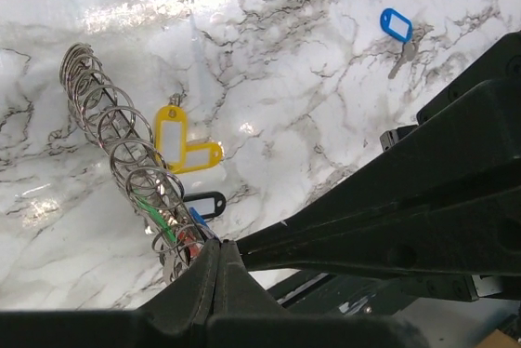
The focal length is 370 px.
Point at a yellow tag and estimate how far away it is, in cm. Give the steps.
Location: (171, 117)
Endpoints: (155, 138), (185, 138)
Span in the image = 185 − 155 = 30 px
Physical span ≈ 2.2 cm
Distance from the camera = focal length × physical span ÷ span in the image = 370 × 2.2 ÷ 30 = 27.1 cm
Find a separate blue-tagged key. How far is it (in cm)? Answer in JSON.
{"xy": [396, 24], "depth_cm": 36.7}
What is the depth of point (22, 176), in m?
0.23
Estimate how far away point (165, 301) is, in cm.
8.3
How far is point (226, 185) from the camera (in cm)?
31.4
